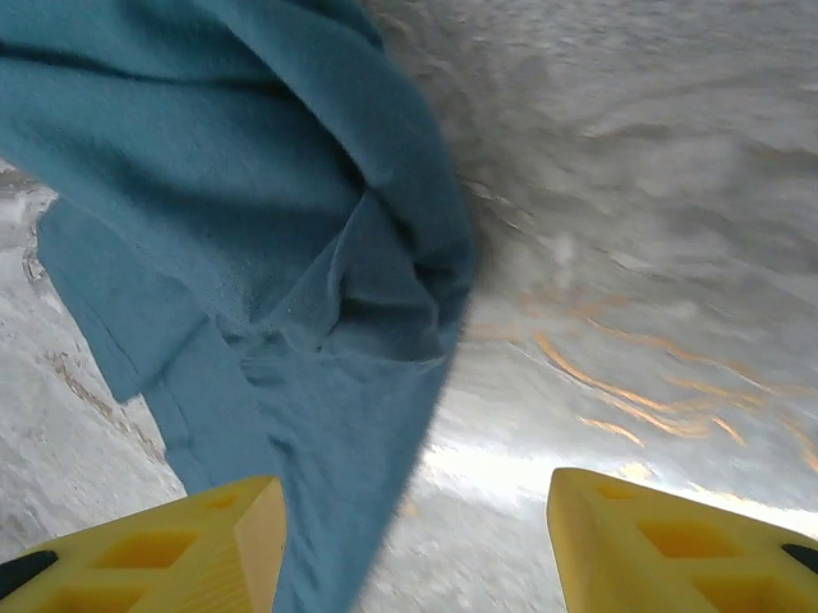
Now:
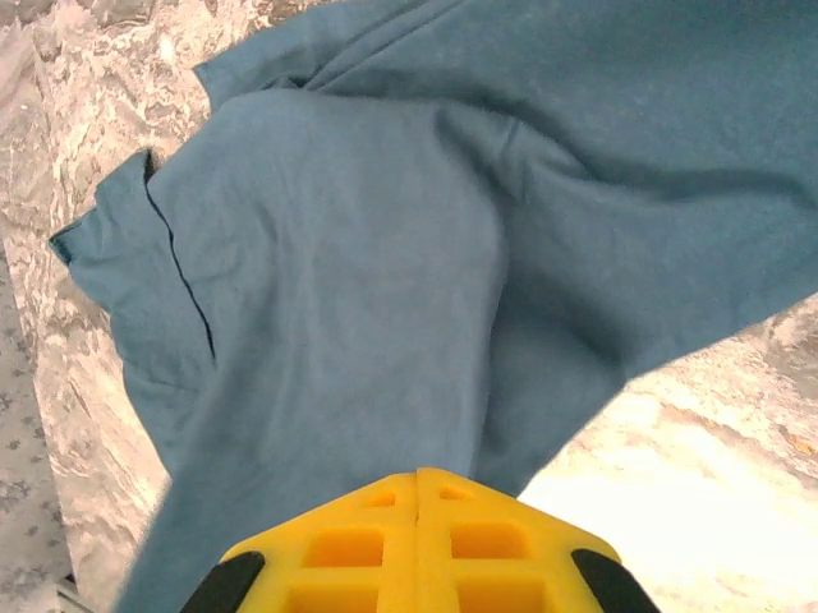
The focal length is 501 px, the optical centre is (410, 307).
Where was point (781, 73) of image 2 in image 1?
out of view
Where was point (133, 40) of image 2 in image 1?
out of view
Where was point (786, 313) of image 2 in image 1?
out of view
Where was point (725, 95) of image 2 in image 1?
out of view
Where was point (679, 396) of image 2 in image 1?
[779, 126]
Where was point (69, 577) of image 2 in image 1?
out of view
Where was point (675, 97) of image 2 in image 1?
out of view
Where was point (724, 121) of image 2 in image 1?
out of view
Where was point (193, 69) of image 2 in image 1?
out of view
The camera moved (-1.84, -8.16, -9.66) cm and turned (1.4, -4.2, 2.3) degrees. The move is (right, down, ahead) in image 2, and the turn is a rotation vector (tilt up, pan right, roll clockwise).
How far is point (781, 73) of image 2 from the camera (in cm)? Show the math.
Match in image 1: out of view, so can't triangulate
Depth by eye ≈ 17.4 cm
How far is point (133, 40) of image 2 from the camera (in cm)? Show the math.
Match in image 1: out of view, so can't triangulate
Depth by eye ≈ 37.3 cm
